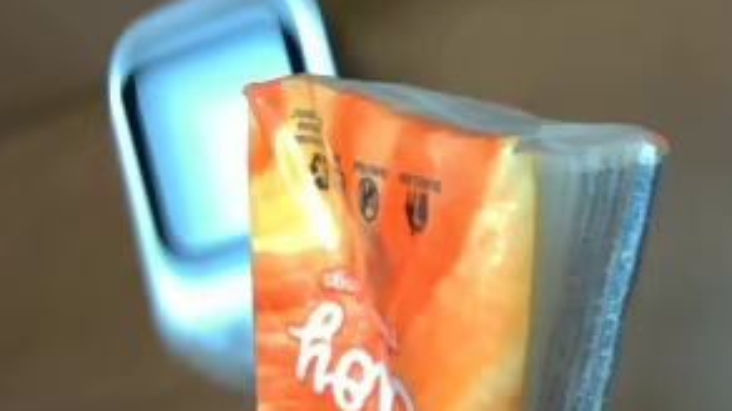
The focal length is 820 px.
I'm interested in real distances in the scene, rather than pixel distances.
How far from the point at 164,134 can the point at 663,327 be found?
194mm

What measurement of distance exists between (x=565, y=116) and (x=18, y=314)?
27.9 centimetres

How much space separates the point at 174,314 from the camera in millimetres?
297

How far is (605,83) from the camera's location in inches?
13.44

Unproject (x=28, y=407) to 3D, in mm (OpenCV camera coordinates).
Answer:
(-154, 94, 390)

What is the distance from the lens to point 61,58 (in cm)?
41.0

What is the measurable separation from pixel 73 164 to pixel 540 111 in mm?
246

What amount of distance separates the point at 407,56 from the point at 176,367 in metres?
0.176

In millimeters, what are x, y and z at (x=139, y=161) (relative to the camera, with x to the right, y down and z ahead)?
(-80, -15, 309)

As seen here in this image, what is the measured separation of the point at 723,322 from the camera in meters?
0.279

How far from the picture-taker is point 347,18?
0.382 metres

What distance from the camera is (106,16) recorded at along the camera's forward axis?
1.265 feet

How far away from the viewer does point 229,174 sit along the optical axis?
297 millimetres

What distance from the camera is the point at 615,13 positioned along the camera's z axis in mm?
355

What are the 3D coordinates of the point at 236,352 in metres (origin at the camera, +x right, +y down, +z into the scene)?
(-0.045, 0.052, 0.291)

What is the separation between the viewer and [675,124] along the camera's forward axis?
32.0 centimetres

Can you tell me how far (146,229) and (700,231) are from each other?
0.205 metres
